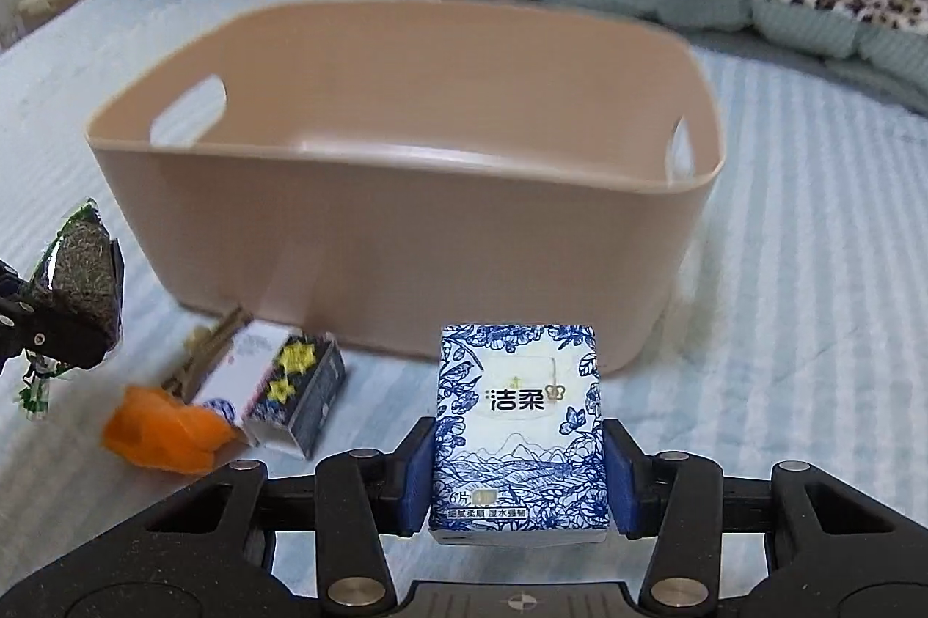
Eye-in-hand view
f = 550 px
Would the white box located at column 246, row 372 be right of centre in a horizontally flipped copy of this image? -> Yes.
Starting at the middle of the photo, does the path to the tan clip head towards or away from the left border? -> Towards.
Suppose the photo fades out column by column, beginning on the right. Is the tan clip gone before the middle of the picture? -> No.
